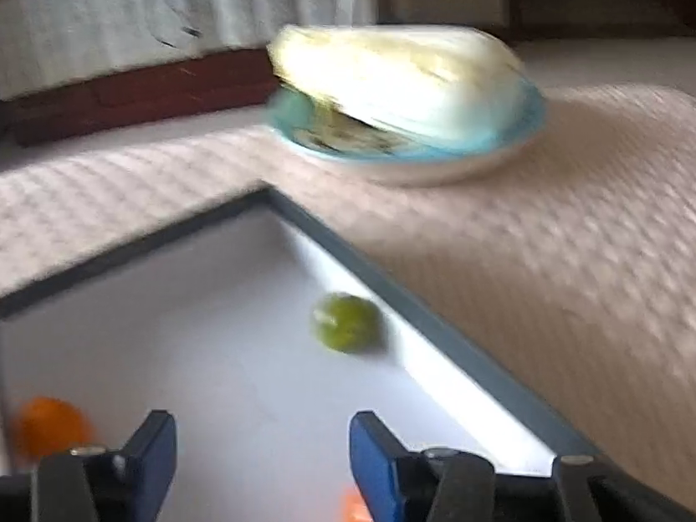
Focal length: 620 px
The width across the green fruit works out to 3.3 centimeters.
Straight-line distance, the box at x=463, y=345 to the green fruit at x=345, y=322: 6.3 centimeters.
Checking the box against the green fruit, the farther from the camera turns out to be the green fruit.
